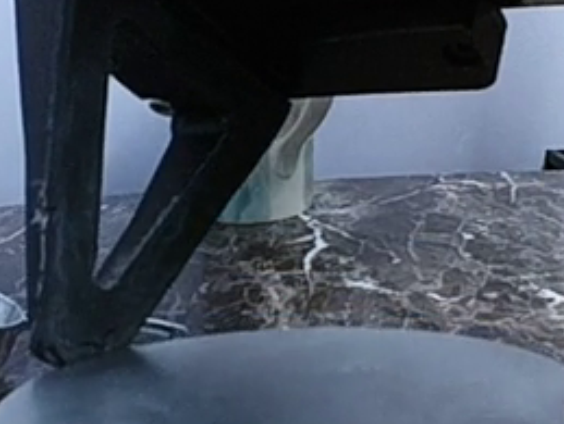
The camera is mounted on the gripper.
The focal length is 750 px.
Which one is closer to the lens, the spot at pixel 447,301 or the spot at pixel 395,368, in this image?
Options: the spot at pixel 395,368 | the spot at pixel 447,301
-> the spot at pixel 395,368
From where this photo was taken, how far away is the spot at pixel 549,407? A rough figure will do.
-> 3in
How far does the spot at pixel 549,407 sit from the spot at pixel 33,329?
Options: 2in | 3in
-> 3in
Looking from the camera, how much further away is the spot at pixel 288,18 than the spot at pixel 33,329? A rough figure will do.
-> 1in
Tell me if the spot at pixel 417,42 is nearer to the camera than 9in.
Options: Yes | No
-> Yes
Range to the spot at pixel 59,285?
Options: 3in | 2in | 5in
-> 5in
